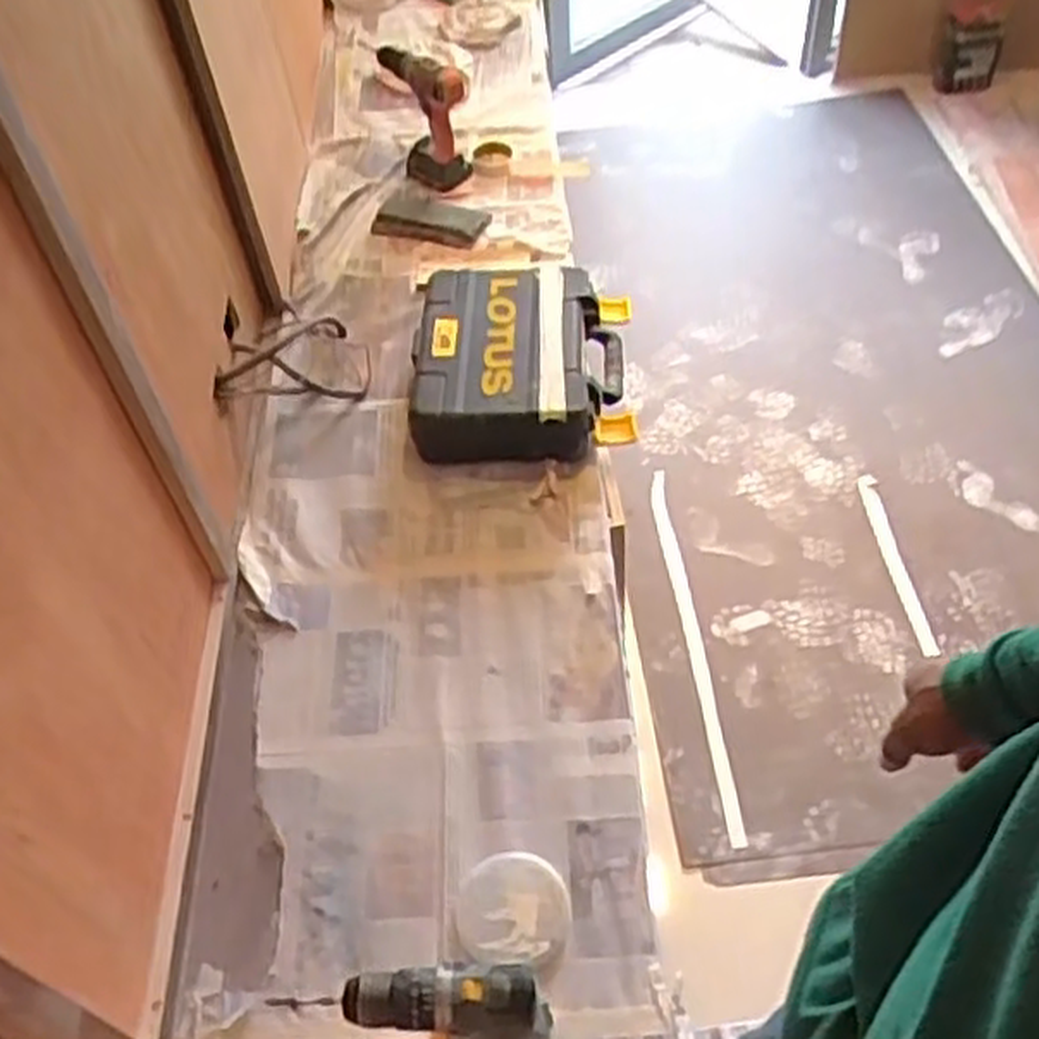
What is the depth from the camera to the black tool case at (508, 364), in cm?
151.6
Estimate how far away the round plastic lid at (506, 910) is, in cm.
110.6
